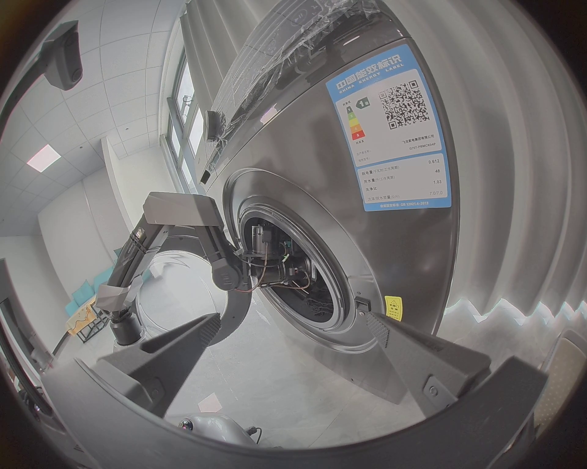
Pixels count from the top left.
Input: The spot at pixel [319, 229] closer than the spot at pixel [366, 348]?
Output: Yes.
Input: Which one is deeper in the image, the spot at pixel [193, 123] or the spot at pixel [288, 339]?
Output: The spot at pixel [193, 123].
Input: Distance from the spot at pixel [152, 276] to the spot at pixel [193, 123]?
Output: 234.1 cm.
Input: How much farther into the scene does the spot at pixel [152, 276] lie than the spot at pixel [351, 151]?
Output: 24.5 cm.
Input: Where along the depth axis is the spot at pixel [352, 171], counting from the camera?
Output: 11.9 cm.
Input: Roughly how far is the spot at pixel [319, 229] from the spot at pixel [366, 348] in the actual scene?
Output: 23.7 cm.
